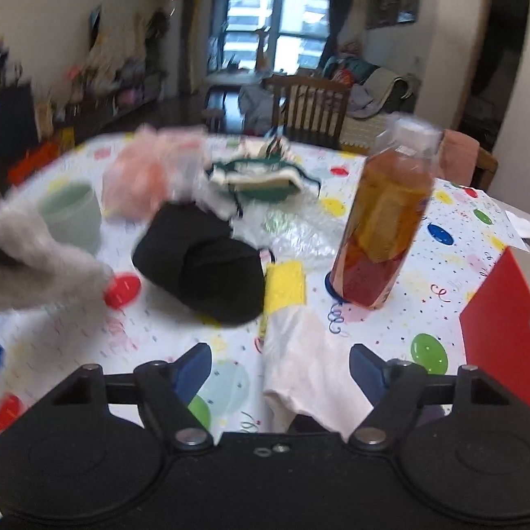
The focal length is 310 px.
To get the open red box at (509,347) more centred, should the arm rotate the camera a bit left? No.
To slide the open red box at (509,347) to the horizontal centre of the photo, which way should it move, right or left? Left.
